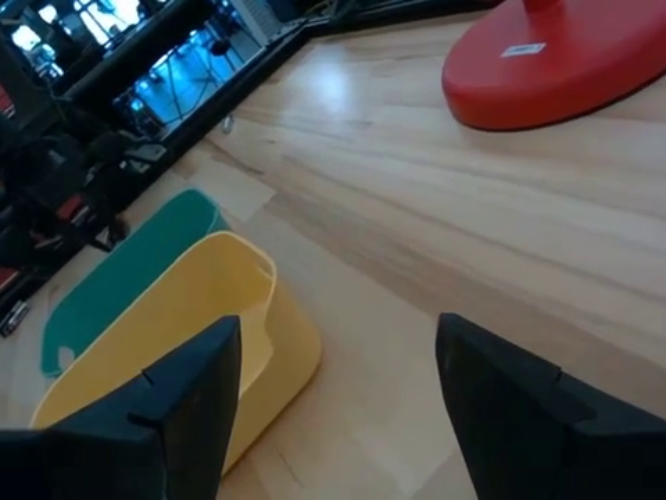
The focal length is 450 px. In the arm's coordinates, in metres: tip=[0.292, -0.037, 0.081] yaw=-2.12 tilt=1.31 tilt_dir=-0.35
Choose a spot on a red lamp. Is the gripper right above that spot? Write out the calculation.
Red lamp: at (554, 56)
Where the gripper would land: (477, 478)
Error right in the image ≈ 0.117 m
Error up in the image ≈ 0.195 m
Image right, in the arm's axes = (cos(yaw), sin(yaw)) = (cos(-2.12), sin(-2.12)) = (-0.522, -0.853)
Image up, in the arm's axes = (-sin(yaw), cos(yaw)) = (0.853, -0.522)
Move = error right · image right + error up · image up = 0.117 · (-0.522, -0.853) + 0.195 · (0.853, -0.522) = (0.105, -0.202) m
Goal = tip + move = (0.292, -0.037) + (0.105, -0.202) = (0.397, -0.239) m
Distance to move = √(0.105² + (-0.202)²) = 0.228 m
Lined up (within 0.02 m)? 0.228 ≥ 0.02, so no
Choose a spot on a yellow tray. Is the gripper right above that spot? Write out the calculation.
Yellow tray: at (218, 284)
Where the gripper would land: (477, 478)
Error right in the image ≈ -0.110 m
Error up in the image ≈ 0.134 m
Image right, in the arm's axes = (cos(yaw), sin(yaw)) = (cos(-2.12), sin(-2.12)) = (-0.522, -0.853)
Image up, in the arm's axes = (-sin(yaw), cos(yaw)) = (0.853, -0.522)
Move = error right · image right + error up · image up = -0.110 · (-0.522, -0.853) + 0.134 · (0.853, -0.522) = (0.172, 0.024) m
Goal = tip + move = (0.292, -0.037) + (0.172, 0.024) = (0.464, -0.013) m
Distance to move = √(0.172² + 0.024²) = 0.174 m
Lined up (within 0.02 m)? 0.174 ≥ 0.02, so no
